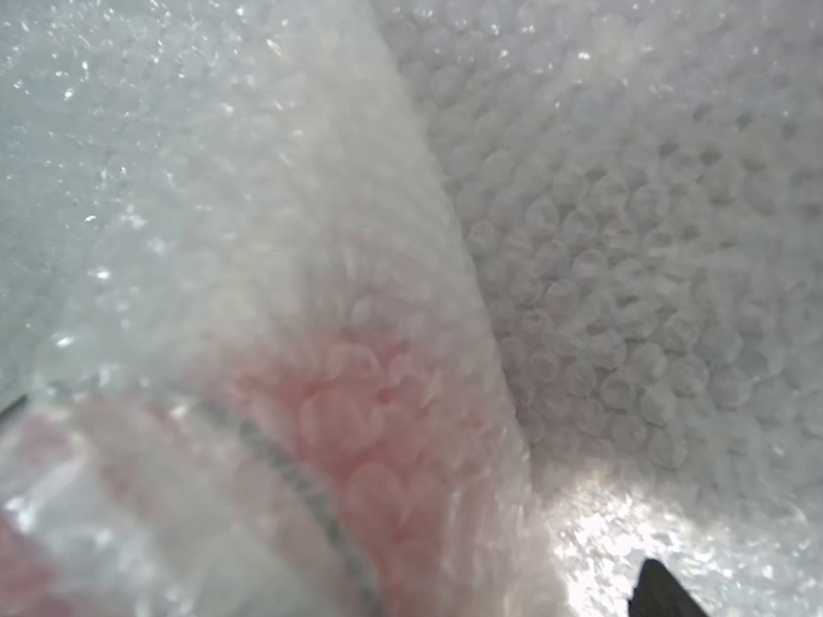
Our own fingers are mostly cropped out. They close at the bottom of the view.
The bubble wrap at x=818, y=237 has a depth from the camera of 0.120 m.
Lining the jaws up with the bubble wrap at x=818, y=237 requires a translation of 0.085 m right and 0.049 m up.
